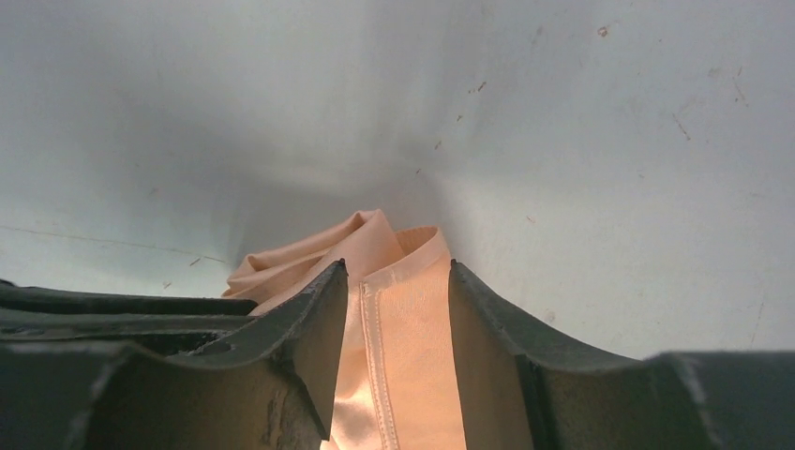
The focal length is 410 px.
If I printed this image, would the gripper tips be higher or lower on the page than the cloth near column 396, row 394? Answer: higher
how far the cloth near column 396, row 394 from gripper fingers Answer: 79 mm
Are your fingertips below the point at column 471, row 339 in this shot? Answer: no
